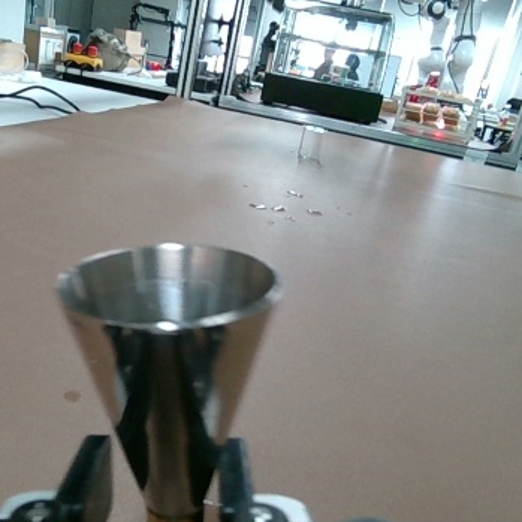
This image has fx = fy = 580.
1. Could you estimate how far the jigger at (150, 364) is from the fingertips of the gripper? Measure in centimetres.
about 7.0 centimetres
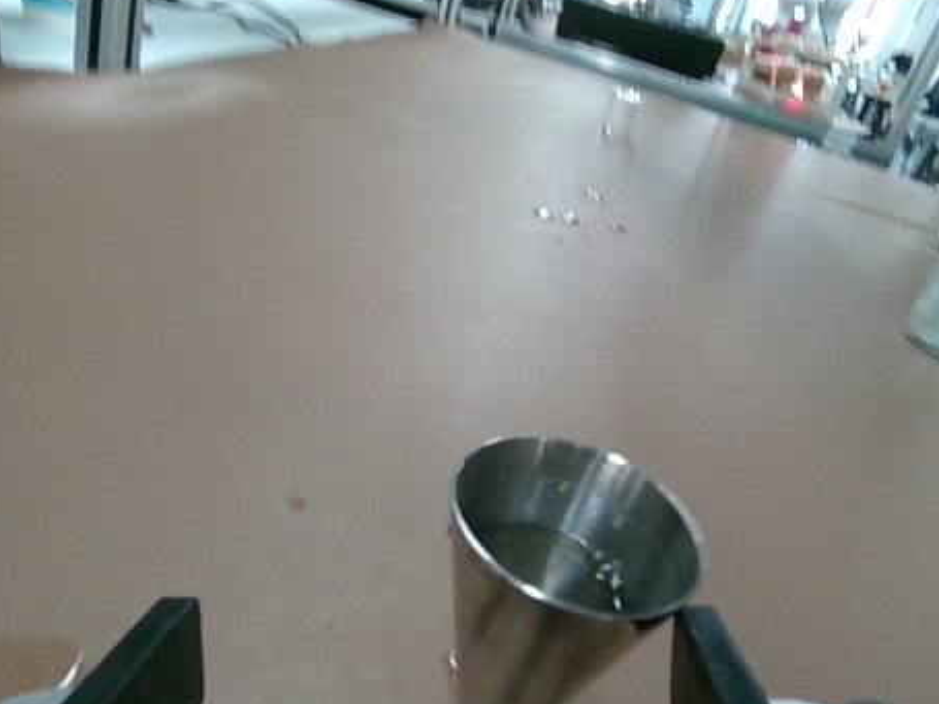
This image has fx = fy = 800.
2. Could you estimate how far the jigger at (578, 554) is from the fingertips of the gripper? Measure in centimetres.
about 3.6 centimetres
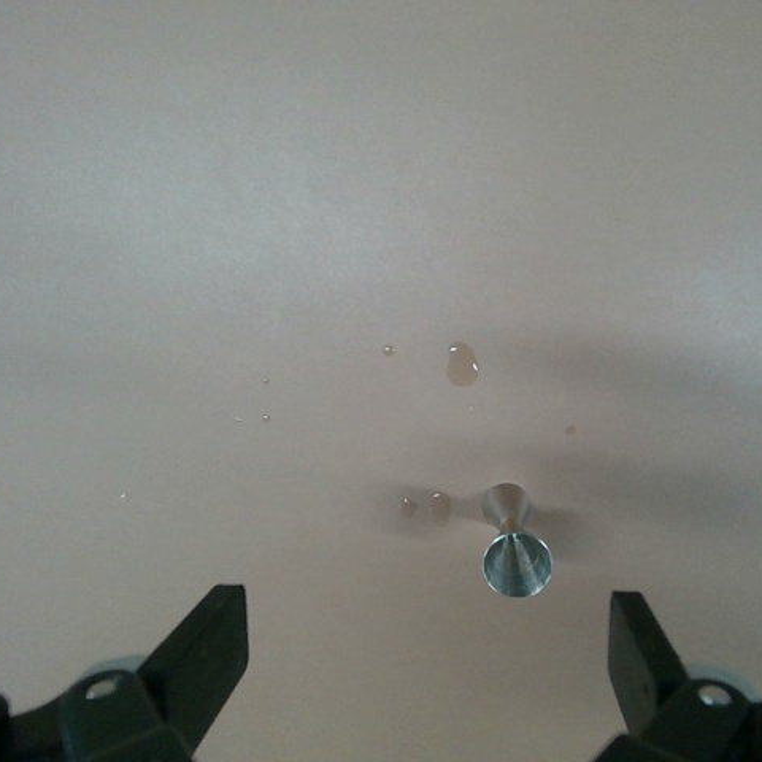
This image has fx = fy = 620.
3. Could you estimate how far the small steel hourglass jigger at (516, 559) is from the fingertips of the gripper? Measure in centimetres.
about 28.2 centimetres
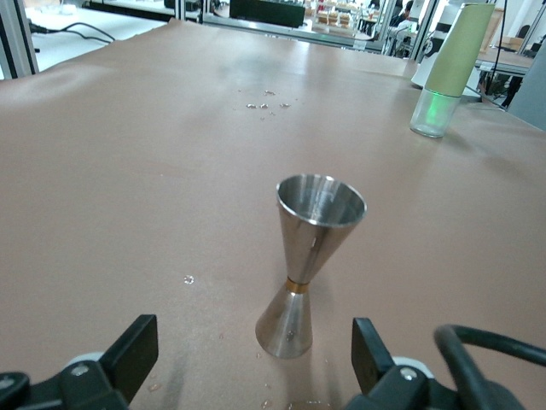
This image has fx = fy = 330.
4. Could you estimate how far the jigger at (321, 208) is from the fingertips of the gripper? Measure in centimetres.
about 7.8 centimetres
